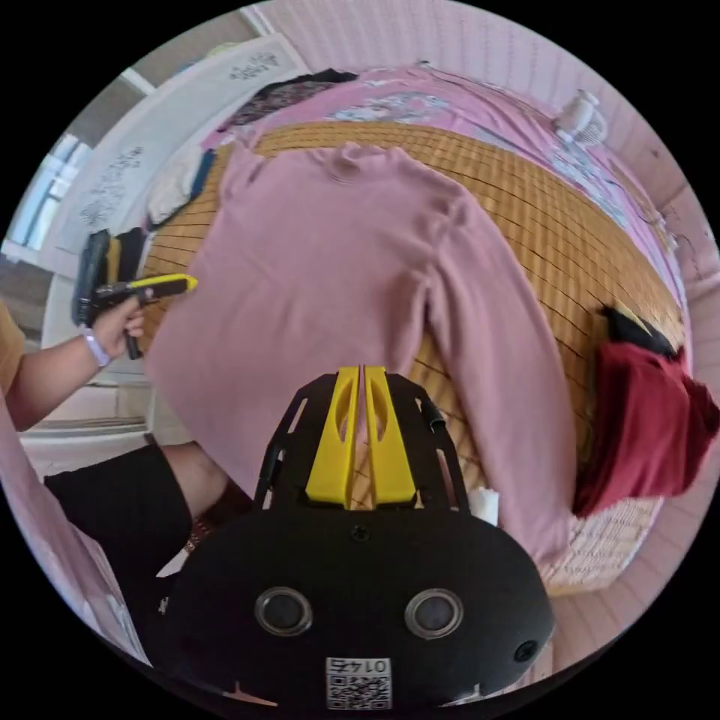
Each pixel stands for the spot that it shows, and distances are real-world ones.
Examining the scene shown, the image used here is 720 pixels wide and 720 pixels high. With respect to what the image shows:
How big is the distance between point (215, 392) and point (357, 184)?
0.488 meters

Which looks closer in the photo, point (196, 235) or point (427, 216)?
point (427, 216)

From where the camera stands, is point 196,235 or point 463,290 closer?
point 463,290

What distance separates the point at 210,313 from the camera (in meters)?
0.354

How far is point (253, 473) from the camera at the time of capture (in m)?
0.310

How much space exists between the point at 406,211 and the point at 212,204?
0.551 metres

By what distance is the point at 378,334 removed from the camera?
291 mm

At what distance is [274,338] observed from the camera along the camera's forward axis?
0.321 meters

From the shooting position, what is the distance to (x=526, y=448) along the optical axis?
236mm

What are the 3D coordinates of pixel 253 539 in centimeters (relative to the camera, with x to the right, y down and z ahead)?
(-2.9, 4.5, 4.0)

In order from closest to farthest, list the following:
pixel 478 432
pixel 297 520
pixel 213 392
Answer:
pixel 297 520, pixel 478 432, pixel 213 392

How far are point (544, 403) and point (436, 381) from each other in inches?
6.92

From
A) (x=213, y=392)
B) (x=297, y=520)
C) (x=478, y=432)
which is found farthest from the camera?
(x=213, y=392)

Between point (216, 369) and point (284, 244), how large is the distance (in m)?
0.266

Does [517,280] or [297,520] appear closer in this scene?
[297,520]

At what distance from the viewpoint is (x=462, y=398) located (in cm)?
26.2

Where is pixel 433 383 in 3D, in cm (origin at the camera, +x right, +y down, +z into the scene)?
(9.5, 2.2, 27.1)

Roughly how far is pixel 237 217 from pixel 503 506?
768mm

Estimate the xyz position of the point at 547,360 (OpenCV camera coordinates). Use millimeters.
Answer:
(279, -10, 242)

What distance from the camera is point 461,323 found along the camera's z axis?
27.1 centimetres

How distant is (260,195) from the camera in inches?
14.37

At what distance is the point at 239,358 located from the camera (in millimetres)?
331

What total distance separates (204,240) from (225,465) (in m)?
0.528
